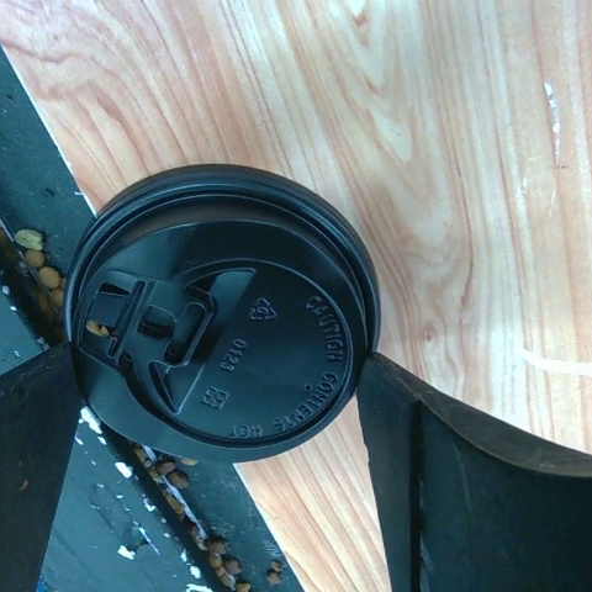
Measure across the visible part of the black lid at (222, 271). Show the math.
Actual size ≈ 8.3 cm
Edge pixels: (222, 165), (222, 459)
Size in pixels = 459 - 165 = 294 px
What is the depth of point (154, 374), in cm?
14.4
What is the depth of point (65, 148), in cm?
13.5
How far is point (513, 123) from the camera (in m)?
0.130
